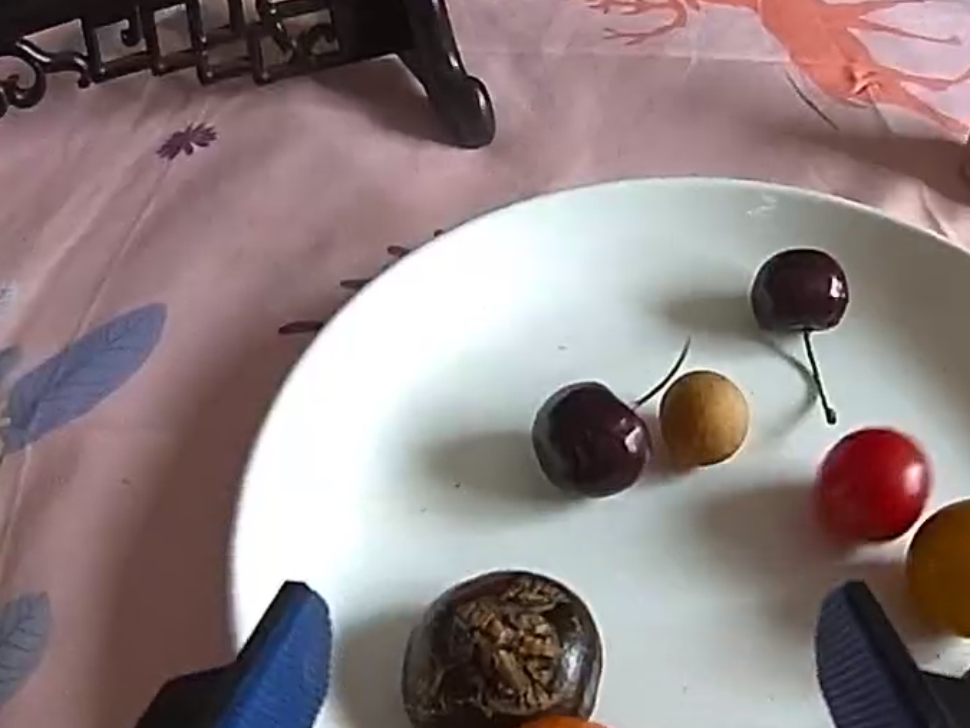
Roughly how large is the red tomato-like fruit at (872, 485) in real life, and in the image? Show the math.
Actual size ≈ 3.0 cm
Edge pixels: (872, 428), (872, 542)
Size in pixels = 542 − 428 = 114 px
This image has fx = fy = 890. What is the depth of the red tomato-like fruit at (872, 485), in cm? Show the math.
Distance = focal length × actual size / size in pixels = 890 × 3.0 / 114 = 23.4 cm
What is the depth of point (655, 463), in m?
0.24
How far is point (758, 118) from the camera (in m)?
0.39
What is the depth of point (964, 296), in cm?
26.9
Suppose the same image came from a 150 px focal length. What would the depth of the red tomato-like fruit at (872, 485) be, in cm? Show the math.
Distance = focal length × actual size / size in pixels = 150 × 3.0 / 114 = 3.9 cm
